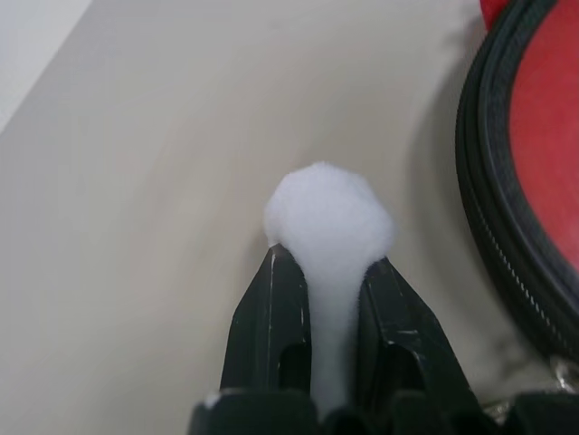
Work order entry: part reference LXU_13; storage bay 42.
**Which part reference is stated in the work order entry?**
The stated part reference is LXU_13.

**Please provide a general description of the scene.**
A dark gripper extends from the bottom of the view over a plain, pale surface, with a soft white object between its fingers. At the right is part of a rounded red item with a black zippered edge.

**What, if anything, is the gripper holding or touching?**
The gripper is holding a soft, white object between its fingers.

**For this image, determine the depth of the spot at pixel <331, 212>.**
Roughly 0.082 meters.

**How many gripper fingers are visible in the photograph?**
Two fingers.

